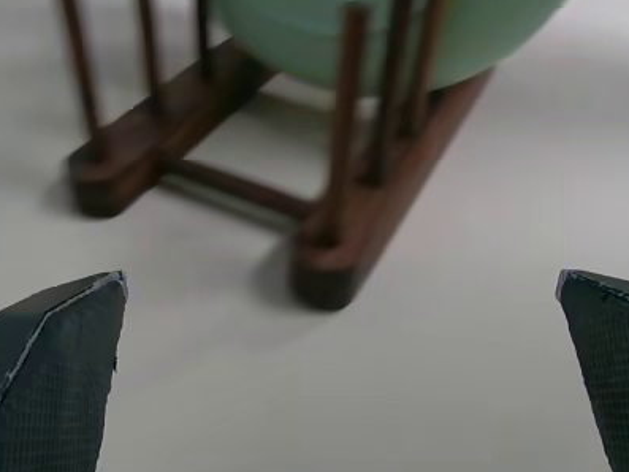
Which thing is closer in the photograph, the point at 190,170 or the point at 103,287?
the point at 103,287

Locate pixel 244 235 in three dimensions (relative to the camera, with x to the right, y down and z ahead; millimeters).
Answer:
(-26, 0, 230)

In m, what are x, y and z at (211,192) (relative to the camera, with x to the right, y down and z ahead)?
(-0.041, -0.017, 0.248)

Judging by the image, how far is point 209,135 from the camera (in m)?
0.278

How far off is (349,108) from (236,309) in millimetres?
74

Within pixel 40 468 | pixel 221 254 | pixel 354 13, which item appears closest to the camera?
pixel 40 468

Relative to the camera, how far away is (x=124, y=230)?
0.227 metres

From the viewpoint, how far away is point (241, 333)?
19.4cm

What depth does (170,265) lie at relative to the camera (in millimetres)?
215

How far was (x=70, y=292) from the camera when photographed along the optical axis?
8.3 cm

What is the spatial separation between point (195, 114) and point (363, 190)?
87mm

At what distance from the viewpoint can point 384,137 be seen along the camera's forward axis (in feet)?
0.712

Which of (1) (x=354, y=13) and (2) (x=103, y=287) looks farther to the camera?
(1) (x=354, y=13)

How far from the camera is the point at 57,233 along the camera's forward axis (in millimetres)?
223

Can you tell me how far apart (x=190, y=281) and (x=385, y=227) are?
2.75 inches

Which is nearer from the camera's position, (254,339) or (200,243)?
(254,339)

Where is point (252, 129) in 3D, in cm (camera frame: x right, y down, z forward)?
(-2.8, -4.9, 28.5)

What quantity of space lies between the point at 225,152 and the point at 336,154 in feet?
0.327

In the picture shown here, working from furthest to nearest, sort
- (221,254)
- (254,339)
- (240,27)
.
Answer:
(240,27)
(221,254)
(254,339)

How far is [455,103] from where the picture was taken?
286mm

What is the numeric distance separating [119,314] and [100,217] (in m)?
0.144

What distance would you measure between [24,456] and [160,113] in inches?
8.29

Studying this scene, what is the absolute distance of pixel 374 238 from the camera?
0.211 m
